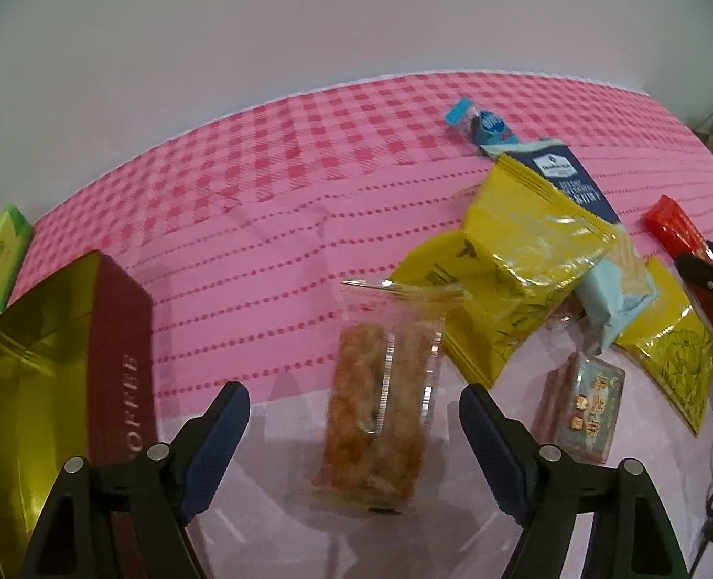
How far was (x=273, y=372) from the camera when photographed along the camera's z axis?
14.7 cm

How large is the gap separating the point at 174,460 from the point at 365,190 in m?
0.184

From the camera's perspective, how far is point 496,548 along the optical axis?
93mm

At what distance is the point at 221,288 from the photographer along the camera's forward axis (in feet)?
0.577

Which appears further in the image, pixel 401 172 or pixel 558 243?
pixel 401 172

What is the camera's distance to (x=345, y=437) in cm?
11.1

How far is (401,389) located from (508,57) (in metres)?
0.418

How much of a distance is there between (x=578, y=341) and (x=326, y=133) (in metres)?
0.237

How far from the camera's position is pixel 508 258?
0.406 ft

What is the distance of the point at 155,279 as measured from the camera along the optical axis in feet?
0.614

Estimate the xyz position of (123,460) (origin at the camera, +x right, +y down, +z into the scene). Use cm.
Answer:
(-10.1, 7.3, 9.7)

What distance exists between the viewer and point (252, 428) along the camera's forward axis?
0.134 m

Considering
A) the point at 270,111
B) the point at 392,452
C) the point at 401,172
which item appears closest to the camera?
the point at 392,452

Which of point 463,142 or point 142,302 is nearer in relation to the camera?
point 142,302

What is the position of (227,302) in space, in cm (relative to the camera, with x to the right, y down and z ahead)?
(-7.3, 0.7, 17.1)

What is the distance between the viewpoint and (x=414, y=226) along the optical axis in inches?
7.26

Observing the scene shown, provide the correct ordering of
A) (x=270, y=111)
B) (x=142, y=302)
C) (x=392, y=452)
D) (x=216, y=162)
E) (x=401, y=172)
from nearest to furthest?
(x=392, y=452)
(x=142, y=302)
(x=401, y=172)
(x=216, y=162)
(x=270, y=111)

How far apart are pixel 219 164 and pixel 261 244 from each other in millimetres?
114

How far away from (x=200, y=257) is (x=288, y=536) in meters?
0.169

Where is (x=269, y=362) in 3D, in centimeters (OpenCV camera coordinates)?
(-4.2, 3.5, 15.0)

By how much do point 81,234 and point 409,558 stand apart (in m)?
0.370

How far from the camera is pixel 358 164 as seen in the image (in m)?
0.219

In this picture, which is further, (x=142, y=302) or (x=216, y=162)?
(x=216, y=162)
